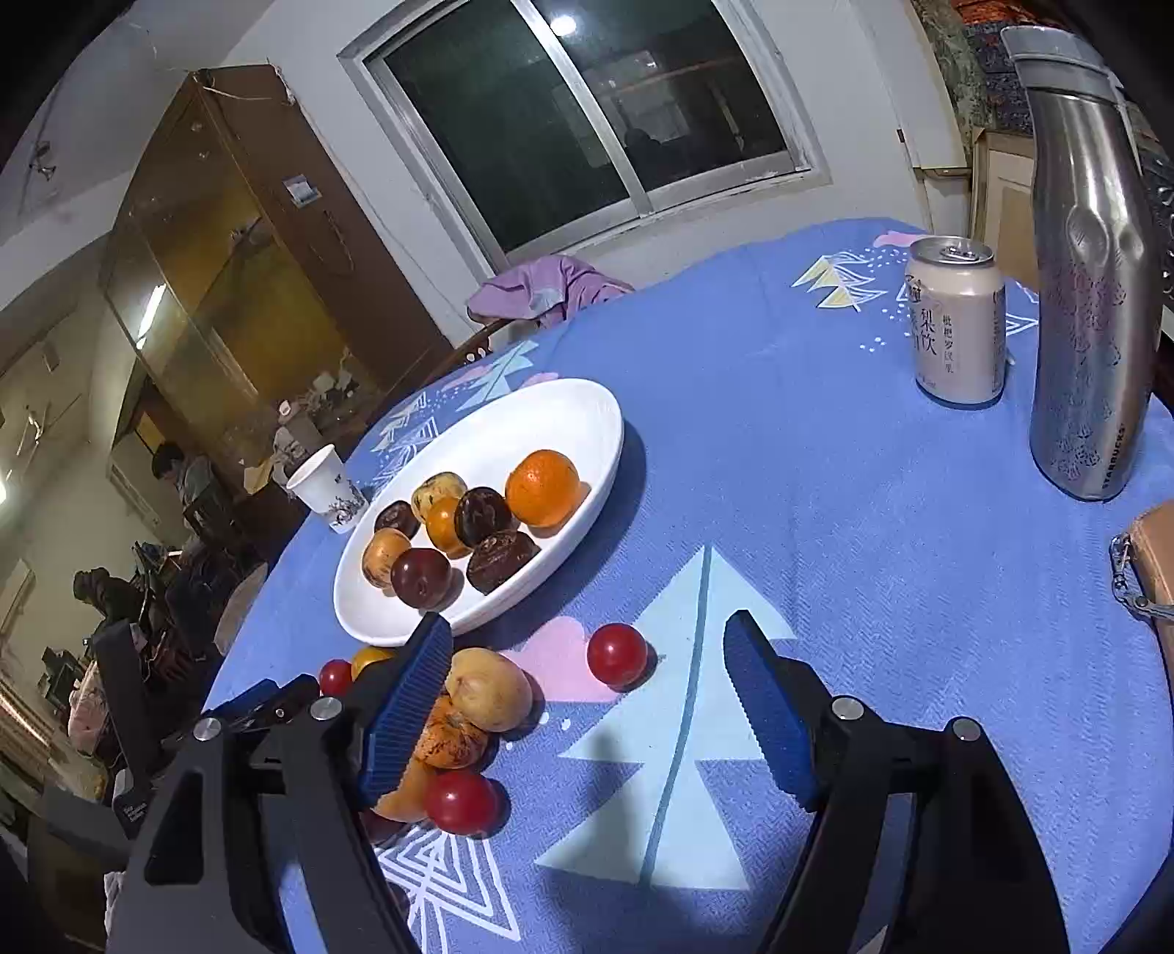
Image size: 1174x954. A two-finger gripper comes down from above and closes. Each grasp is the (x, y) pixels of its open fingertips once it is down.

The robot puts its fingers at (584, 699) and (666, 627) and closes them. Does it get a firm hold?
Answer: Yes

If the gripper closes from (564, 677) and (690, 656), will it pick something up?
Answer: Yes

